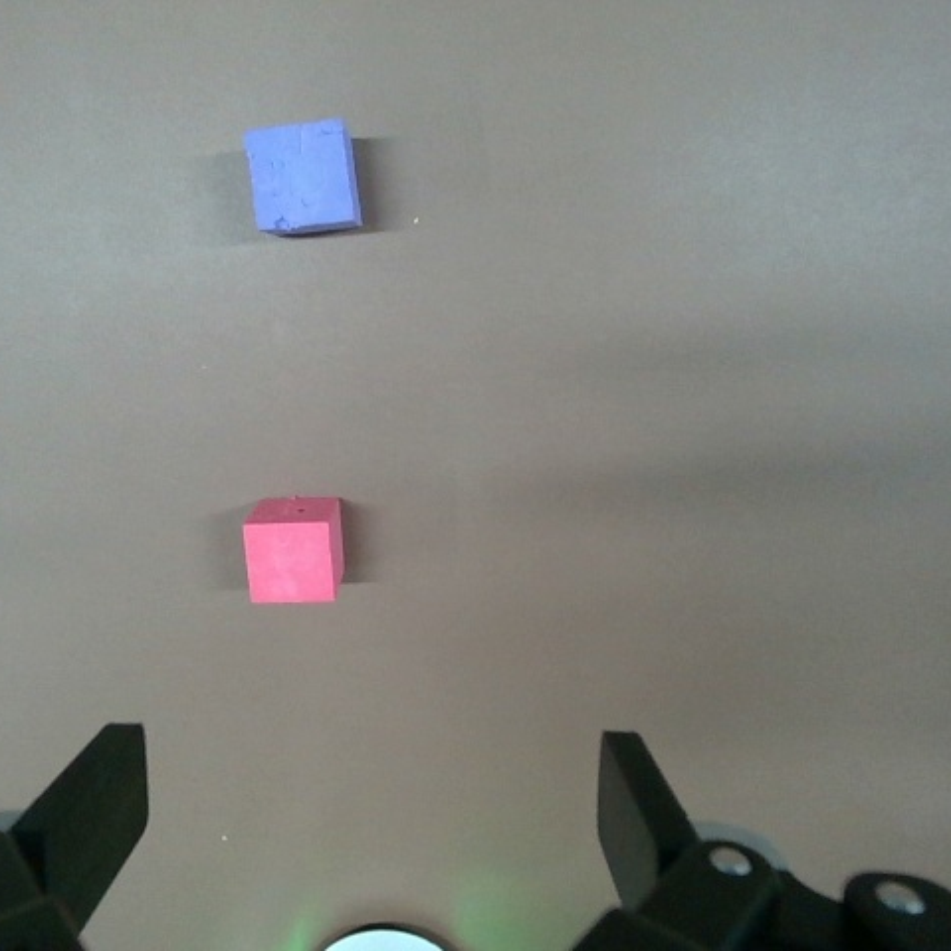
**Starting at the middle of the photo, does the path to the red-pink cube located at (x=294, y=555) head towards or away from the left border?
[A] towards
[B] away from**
[A]

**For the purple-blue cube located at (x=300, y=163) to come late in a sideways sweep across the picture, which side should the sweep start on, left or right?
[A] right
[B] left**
[A]

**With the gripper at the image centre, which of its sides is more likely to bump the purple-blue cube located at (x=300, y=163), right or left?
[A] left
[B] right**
[A]

